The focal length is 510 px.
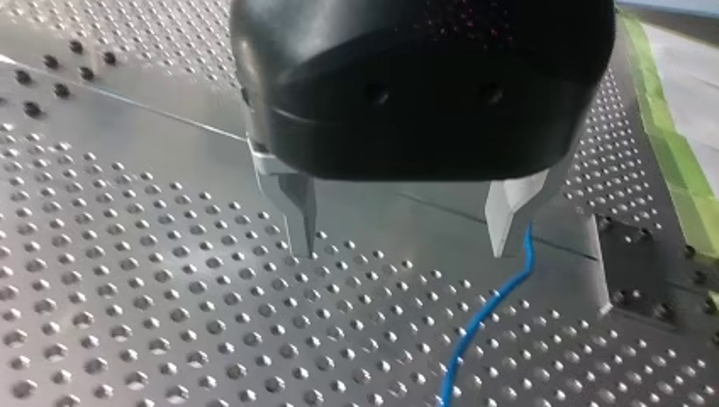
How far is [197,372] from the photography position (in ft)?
0.82

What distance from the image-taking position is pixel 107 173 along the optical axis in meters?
0.33

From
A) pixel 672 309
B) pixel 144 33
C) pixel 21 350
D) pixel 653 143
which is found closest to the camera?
pixel 21 350

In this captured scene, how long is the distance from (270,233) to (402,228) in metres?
0.09

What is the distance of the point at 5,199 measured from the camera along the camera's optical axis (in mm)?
297

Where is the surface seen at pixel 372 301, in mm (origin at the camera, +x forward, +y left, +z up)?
(306, -4, -48)

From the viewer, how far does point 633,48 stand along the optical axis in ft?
2.52

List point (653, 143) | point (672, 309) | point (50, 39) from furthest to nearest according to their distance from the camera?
point (653, 143)
point (50, 39)
point (672, 309)

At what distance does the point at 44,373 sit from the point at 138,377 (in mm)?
39

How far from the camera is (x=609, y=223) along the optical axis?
0.41m

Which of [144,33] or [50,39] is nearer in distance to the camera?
[50,39]

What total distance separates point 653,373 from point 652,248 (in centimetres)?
12.4

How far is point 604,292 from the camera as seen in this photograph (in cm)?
35.7

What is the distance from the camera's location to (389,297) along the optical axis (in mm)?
310

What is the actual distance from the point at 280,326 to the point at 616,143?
41.7 cm

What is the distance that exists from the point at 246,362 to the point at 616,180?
379 millimetres

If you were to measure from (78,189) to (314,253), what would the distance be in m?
0.15

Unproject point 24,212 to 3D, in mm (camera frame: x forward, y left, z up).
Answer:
(295, 194, 4)

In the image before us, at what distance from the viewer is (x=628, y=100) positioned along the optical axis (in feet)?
2.02

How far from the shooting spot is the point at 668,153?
1.775 ft

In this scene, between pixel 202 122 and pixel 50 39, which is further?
pixel 50 39

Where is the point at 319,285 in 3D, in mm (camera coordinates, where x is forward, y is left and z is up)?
(305, 27, -39)
